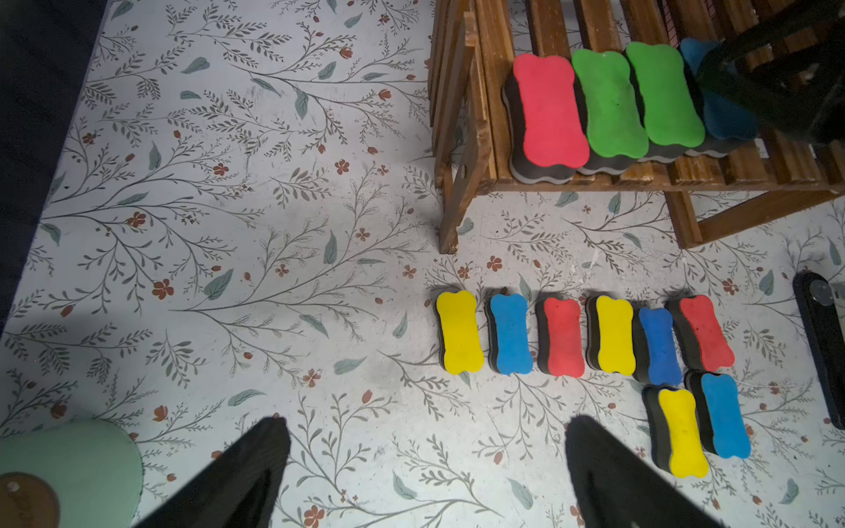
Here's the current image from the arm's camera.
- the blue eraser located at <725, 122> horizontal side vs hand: Right.
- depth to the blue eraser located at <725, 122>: 17.6 cm.
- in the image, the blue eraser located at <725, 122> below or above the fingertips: Above.
